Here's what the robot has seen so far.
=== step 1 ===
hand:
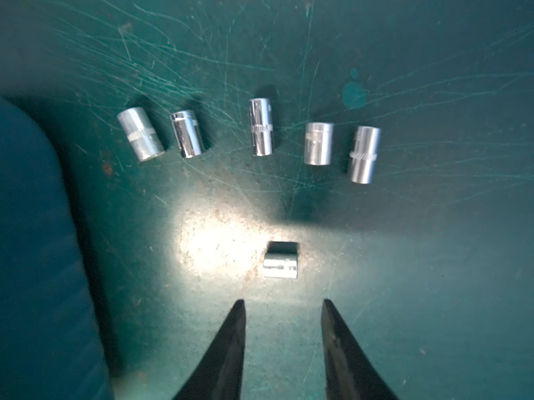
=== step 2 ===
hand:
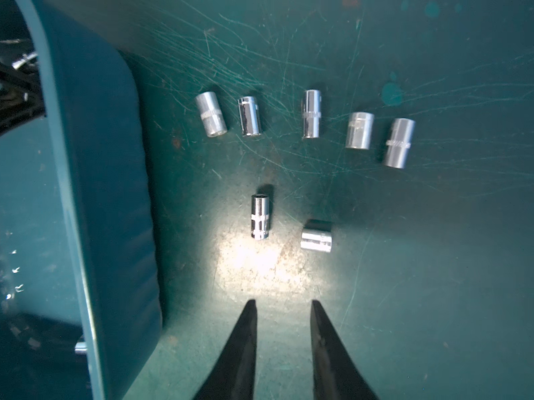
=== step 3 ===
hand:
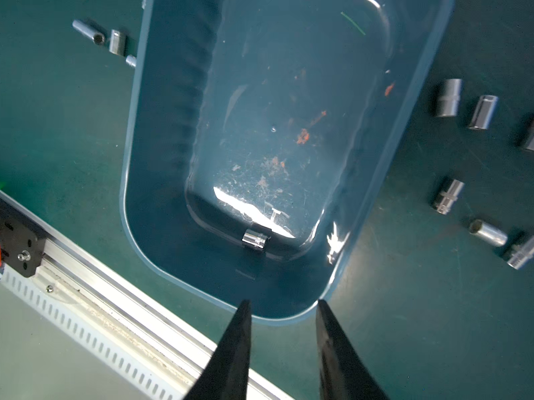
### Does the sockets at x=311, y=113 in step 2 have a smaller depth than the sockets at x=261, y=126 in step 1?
nope

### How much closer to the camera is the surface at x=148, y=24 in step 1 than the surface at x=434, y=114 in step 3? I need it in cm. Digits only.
5.3

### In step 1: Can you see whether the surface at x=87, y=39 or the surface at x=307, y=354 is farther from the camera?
surface at x=307, y=354

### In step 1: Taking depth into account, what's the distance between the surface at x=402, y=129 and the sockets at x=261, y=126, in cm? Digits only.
7.2

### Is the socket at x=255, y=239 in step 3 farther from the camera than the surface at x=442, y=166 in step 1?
yep

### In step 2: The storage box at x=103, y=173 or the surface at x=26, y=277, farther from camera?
surface at x=26, y=277

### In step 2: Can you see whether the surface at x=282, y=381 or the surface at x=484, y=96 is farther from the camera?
surface at x=282, y=381

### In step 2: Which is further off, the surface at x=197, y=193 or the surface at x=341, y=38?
surface at x=197, y=193

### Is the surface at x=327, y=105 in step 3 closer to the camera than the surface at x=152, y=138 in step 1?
nope

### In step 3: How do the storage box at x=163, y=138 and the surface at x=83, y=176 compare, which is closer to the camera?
storage box at x=163, y=138

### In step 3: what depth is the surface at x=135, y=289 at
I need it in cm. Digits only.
27.4

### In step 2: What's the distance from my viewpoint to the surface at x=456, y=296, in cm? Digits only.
14.0

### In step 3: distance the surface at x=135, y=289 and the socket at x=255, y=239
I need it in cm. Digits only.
17.1

